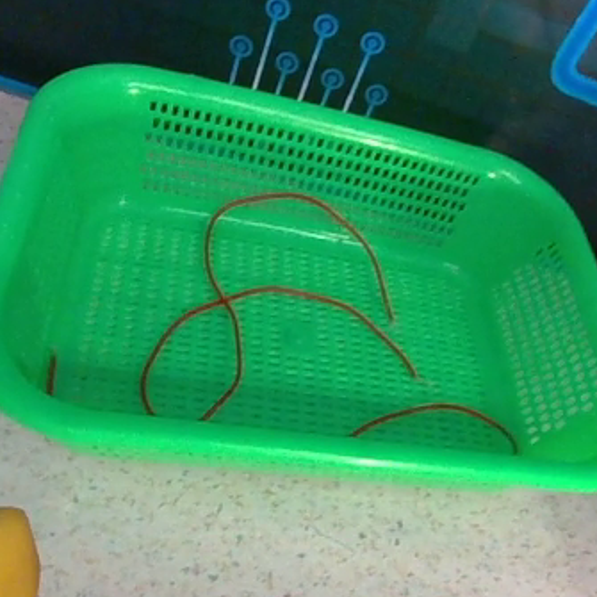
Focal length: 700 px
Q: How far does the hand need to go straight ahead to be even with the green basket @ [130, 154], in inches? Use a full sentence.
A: For the fingertips to be even with the green basket @ [130, 154], the arm must advance 15.5 in.
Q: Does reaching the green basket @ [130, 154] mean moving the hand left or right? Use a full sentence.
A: To line up with the green basket @ [130, 154], the gripper must shift left.
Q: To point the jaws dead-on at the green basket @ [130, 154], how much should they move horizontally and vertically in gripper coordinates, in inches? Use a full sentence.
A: To line the gripper up with the green basket @ [130, 154] in its own frame, it should move 5.7 in to the left and 2.2 in down.
